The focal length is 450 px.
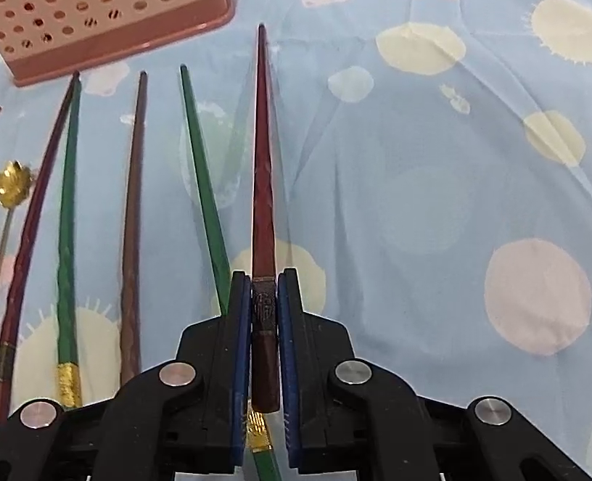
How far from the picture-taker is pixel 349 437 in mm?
67

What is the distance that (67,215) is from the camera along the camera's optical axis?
0.691 feet

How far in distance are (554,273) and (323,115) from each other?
0.441ft

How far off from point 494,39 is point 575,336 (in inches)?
7.00

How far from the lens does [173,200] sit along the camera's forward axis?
0.691 feet

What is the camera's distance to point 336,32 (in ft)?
0.834

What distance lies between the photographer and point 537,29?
229 mm

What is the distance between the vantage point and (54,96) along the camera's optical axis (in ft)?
0.901

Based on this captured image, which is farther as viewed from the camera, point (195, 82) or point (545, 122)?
point (195, 82)

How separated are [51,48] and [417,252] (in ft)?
0.928

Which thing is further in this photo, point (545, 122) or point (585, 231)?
point (545, 122)

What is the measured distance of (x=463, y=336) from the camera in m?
0.157

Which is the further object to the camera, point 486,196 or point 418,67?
point 418,67

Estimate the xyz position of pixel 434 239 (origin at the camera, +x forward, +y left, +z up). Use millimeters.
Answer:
(178, -56, -1)

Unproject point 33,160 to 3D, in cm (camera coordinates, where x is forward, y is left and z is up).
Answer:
(24.3, 16.4, 4.5)

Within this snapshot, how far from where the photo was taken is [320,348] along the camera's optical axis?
0.086 m

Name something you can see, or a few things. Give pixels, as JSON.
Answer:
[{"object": "dark maroon chopstick", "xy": [260, 160]}]

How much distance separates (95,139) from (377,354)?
0.643 feet
